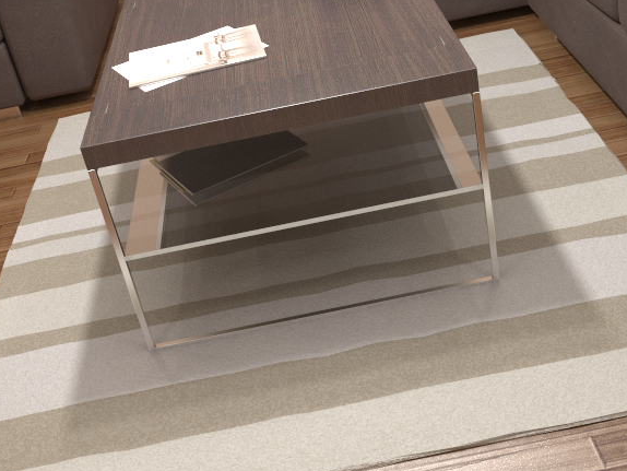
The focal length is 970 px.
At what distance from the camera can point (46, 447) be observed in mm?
2119

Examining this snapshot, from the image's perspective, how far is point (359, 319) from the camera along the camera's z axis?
2.29m

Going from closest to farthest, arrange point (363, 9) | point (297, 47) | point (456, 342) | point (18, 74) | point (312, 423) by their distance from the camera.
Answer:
1. point (312, 423)
2. point (456, 342)
3. point (297, 47)
4. point (363, 9)
5. point (18, 74)

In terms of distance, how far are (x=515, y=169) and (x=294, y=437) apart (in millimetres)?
1147

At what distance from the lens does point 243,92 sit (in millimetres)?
2149

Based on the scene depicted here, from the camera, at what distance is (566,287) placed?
2241 mm

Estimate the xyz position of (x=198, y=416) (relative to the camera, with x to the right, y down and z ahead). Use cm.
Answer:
(-25, 39, 210)

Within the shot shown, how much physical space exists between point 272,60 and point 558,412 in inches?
40.5

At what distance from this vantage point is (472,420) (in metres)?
1.94

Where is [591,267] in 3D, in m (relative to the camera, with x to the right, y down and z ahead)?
(0.66, 0.08, 2.30)

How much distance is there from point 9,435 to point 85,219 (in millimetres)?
945

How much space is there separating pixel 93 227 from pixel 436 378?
1.30 m

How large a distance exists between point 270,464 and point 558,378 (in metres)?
0.61

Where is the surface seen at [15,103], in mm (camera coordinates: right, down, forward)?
(-1155, -514, 3780)

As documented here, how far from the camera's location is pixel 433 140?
95.2 inches

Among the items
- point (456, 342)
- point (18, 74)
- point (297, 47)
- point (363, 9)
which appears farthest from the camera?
point (18, 74)

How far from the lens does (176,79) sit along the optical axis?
2294 millimetres

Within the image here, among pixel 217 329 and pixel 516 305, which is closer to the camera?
pixel 516 305

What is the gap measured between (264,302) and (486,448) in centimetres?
75

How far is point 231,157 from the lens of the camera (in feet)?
8.21

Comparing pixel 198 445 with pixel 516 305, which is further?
pixel 516 305

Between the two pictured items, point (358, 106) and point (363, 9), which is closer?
point (358, 106)

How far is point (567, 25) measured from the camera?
3.21 metres
